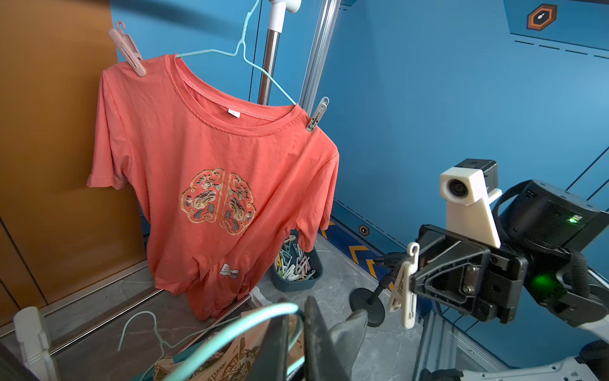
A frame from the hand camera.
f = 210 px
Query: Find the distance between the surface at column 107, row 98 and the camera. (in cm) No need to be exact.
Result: 33
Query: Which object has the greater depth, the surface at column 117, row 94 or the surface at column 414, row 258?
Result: surface at column 117, row 94
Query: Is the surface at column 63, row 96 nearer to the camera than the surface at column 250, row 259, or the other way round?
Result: surface at column 63, row 96
